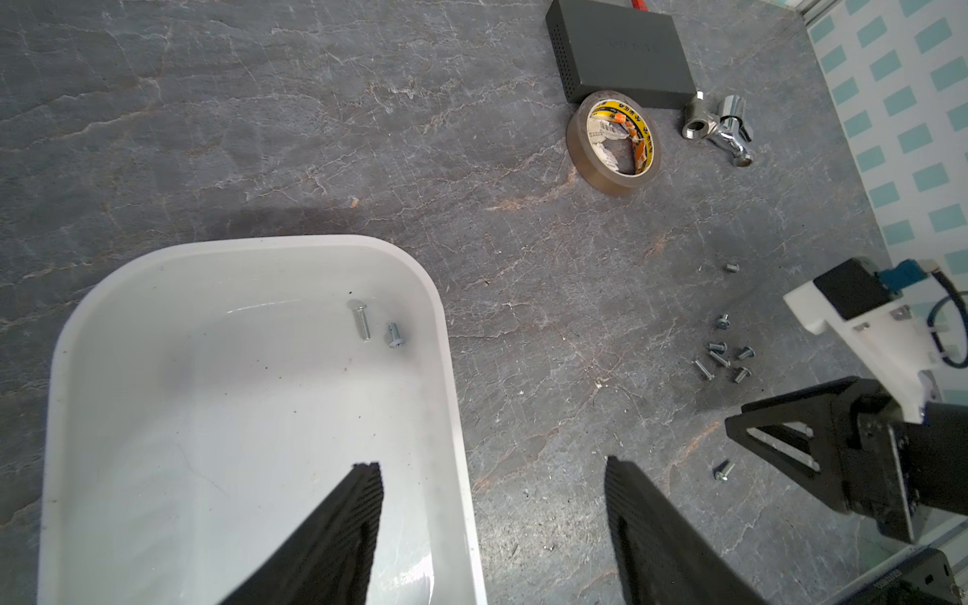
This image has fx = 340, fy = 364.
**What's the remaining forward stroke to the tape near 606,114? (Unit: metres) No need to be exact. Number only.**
0.32

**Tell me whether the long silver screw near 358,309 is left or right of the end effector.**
left

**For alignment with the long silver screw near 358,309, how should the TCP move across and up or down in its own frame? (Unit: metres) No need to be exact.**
left: 0.09, down: 0.03

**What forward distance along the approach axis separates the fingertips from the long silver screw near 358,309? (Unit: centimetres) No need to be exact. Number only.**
14

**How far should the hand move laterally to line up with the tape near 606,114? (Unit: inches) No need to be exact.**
right: 5

